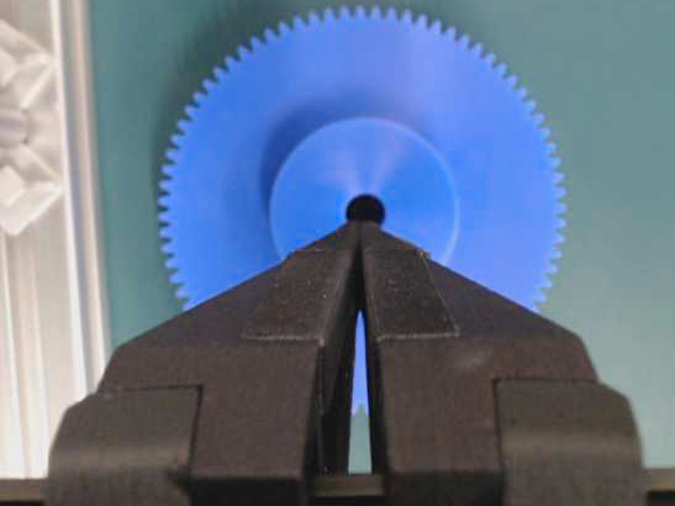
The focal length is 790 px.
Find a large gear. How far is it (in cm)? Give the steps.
Position in the image: (495, 147)
Edge pixels: (167, 156), (557, 158)
Size in pixels = √((557 - 167)² + (158 - 156)²) = 390 px
Physical size ≈ 12.3 cm
Distance = focal length · physical size / size in pixels = 790 · 12.3 / 390 = 24.9 cm
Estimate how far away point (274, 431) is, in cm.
8.5
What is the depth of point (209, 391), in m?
0.09
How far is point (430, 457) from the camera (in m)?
0.08
